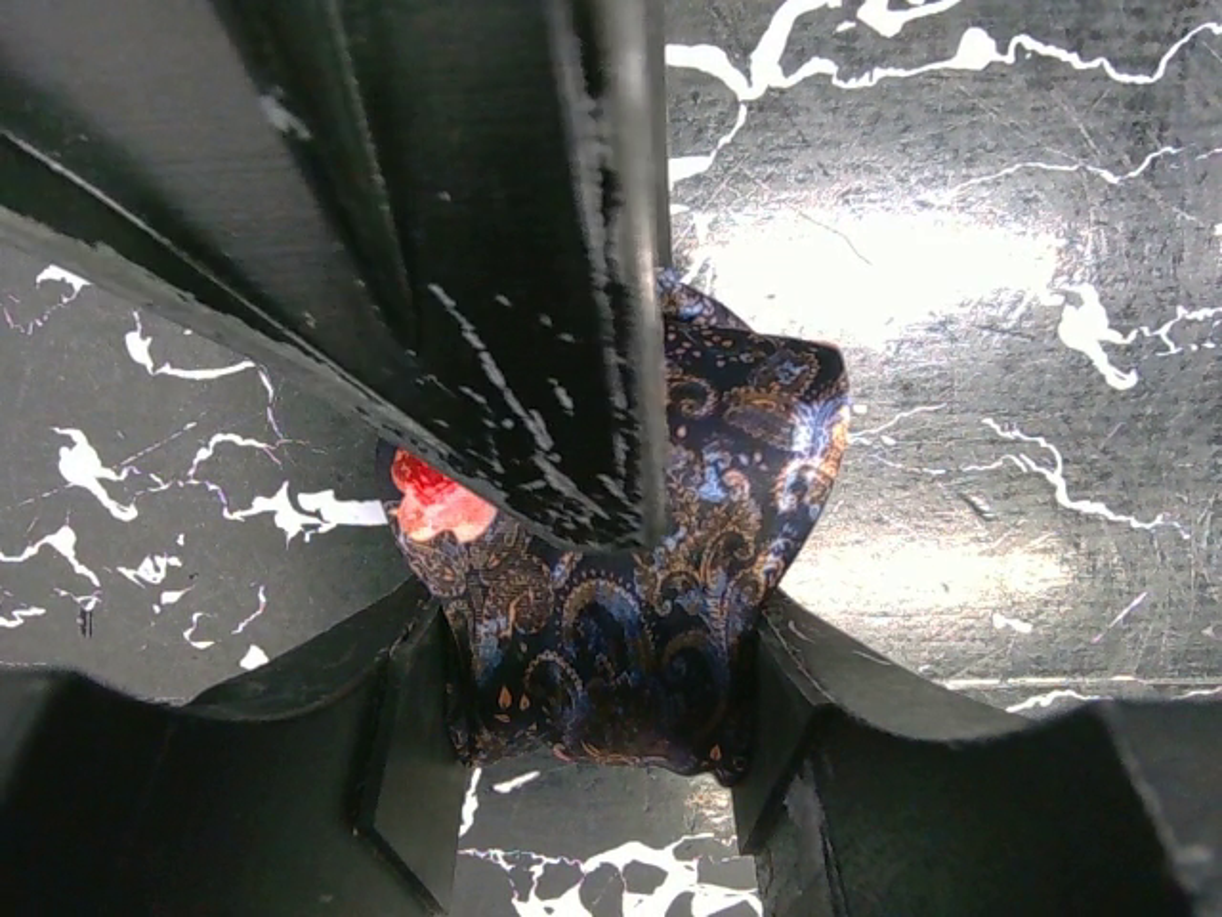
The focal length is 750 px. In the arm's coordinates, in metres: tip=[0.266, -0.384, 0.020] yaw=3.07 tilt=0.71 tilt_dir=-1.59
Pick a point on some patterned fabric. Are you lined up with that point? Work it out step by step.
Patterned fabric: at (600, 658)
Spot straight below the gripper: (604, 562)
Gap right in the image ≈ 0.002 m
Gap up in the image ≈ 0.000 m
Image right, in the arm's axes = (cos(yaw), sin(yaw)) = (cos(3.07), sin(3.07)) = (-0.997, 0.072)
Image up, in the arm's axes = (-sin(yaw), cos(yaw)) = (-0.072, -0.997)
Move = gap right · image right + gap up · image up = 0.002 · (-0.997, 0.072) + 0.000 · (-0.072, -0.997) = (-0.002, 0.000) m
Target = tip + move = (0.266, -0.384) + (-0.002, 0.000) = (0.264, -0.384) m
Distance to move = √((-0.002)² + 0.000²) = 0.002 m
Lined up (within 0.02 m)? 0.002 < 0.02, so yes
